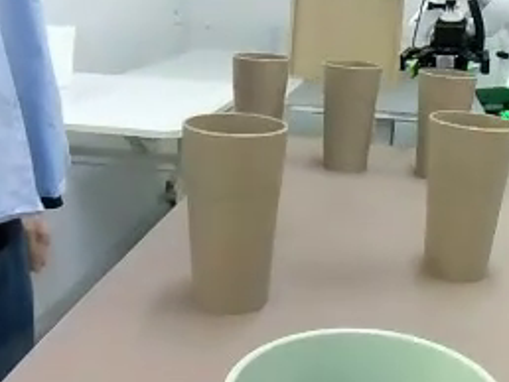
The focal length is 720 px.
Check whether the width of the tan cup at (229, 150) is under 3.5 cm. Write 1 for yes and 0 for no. 0
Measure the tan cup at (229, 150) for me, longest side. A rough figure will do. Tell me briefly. Looks like 17 cm.
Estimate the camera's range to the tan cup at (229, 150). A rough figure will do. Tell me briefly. Around 54 cm.
